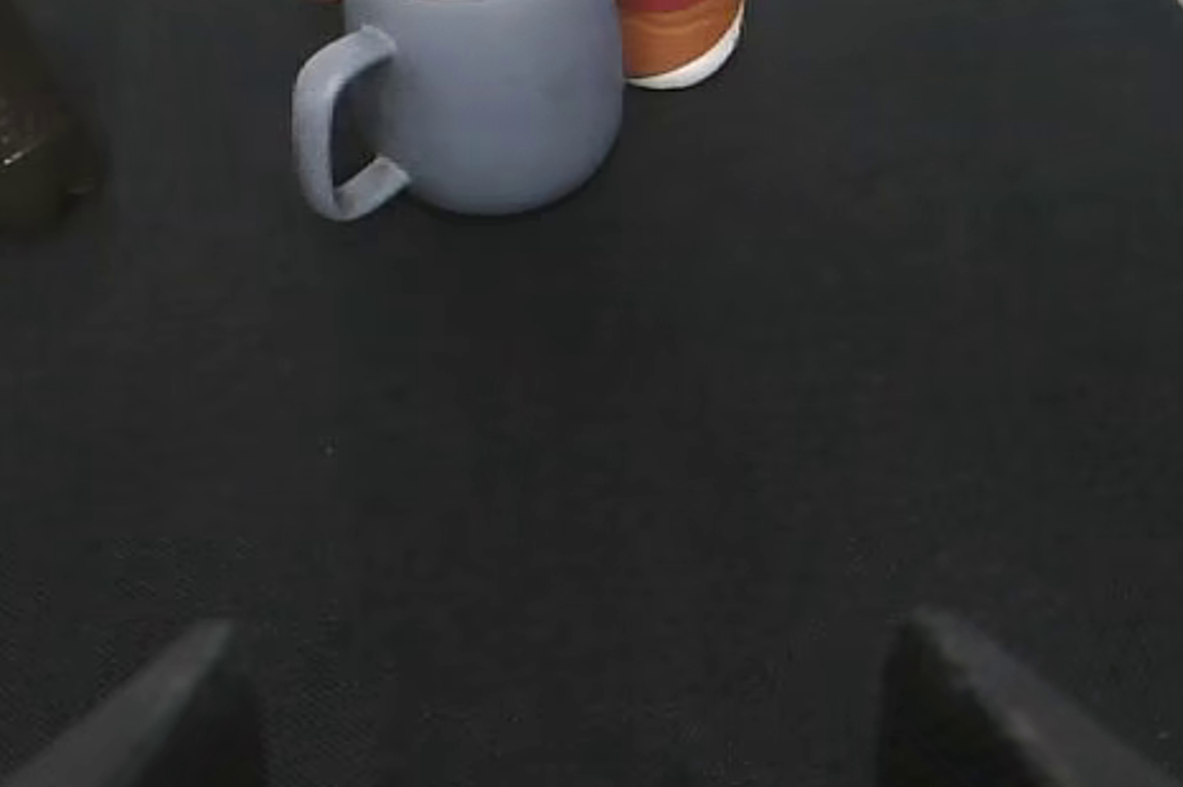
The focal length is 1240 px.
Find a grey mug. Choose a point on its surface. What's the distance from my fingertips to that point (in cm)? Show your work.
Where the fingertips would meet: at (574, 712), depth ≈ 12.1 cm
Grey mug: at (468, 54), depth ≈ 29.2 cm
Ahead = object depth - fingertip depth = 29.2 - 12.1 = 17.1 cm
Right of the fingertips ≈ -2.7 cm
Down from the fingertips ≈ -11.8 cm
Distance = √(ahead² + right² + down²) = √(17.1² + (-2.7)² + (-11.8)²) = 21.0 cm
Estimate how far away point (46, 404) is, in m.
0.30
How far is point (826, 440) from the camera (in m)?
0.28
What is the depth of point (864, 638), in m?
0.25
